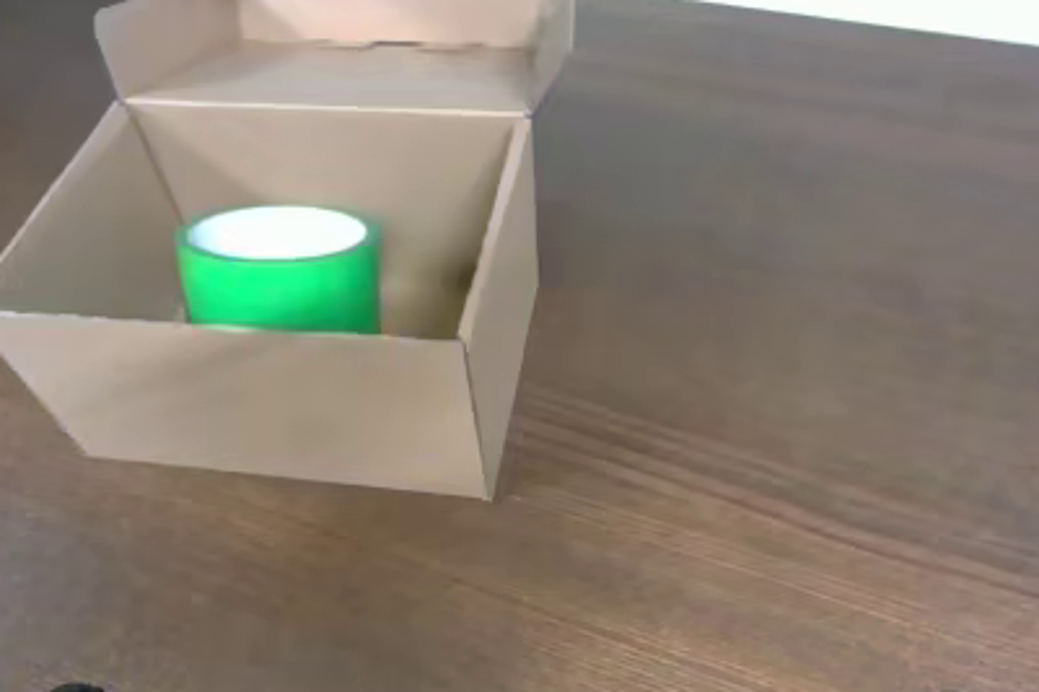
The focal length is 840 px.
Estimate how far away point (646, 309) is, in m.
0.425
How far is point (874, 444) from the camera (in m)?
0.367
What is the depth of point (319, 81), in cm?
40.6
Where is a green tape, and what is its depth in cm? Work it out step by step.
Position in the image: (278, 263)
Opposite edges: (178, 263), (378, 271)
Size in the image = √((378 - 178)² + (271 - 263)²) = 200 px
Actual size ≈ 8.2 cm
Depth = focal length · actual size / size in the image = 840 · 8.2 / 200 = 34.4 cm
